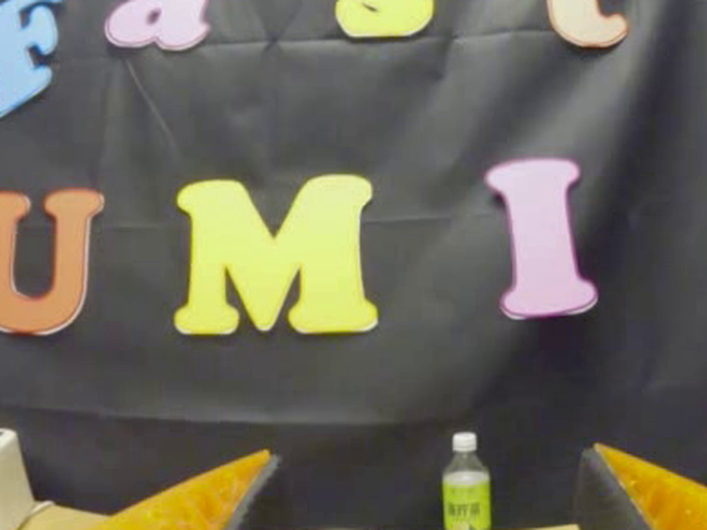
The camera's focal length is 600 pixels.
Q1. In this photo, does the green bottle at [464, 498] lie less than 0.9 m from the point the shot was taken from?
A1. Yes

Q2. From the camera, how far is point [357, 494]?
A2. 0.941 m, roughly.

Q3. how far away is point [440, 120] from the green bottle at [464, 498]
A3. Around 0.714 m, point to point.

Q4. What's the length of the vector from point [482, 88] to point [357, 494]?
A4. That's roughly 0.850 m.

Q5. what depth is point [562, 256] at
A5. About 0.933 m.

